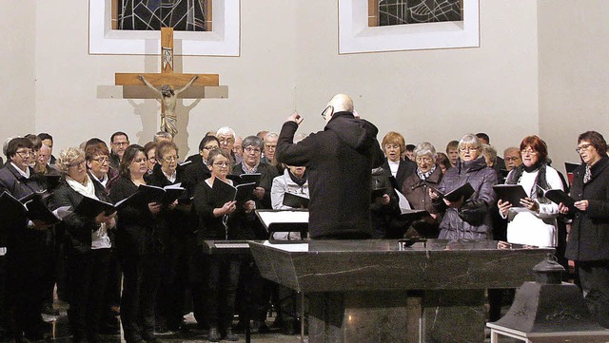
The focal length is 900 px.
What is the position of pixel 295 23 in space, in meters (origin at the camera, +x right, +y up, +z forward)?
(-0.13, 2.21, 13.33)

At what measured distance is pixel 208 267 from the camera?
7.67m

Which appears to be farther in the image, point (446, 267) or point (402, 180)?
point (402, 180)

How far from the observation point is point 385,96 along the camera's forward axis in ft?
41.6

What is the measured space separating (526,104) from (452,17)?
1.66 meters

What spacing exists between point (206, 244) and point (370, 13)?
22.8ft

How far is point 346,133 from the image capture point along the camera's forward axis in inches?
234

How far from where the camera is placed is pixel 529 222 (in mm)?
7383

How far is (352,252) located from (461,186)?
2811 millimetres

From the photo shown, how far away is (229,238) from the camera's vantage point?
7.72 meters

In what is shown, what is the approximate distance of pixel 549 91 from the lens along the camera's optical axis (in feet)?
38.3

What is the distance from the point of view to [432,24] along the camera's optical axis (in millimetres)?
12648

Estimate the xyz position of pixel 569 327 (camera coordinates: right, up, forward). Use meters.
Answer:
(1.22, -0.72, 4.13)

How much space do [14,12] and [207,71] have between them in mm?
2777

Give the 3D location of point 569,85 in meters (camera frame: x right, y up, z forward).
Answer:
(3.28, 1.07, 11.09)

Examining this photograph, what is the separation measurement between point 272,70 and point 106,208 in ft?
22.9

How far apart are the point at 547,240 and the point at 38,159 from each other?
14.7 feet

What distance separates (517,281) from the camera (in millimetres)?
5027

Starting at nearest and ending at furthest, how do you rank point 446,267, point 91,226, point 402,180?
point 446,267, point 91,226, point 402,180

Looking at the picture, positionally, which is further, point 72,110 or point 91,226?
point 72,110

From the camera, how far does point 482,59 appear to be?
12.3 metres

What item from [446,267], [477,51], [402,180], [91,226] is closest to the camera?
[446,267]

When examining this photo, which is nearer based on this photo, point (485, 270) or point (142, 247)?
point (485, 270)
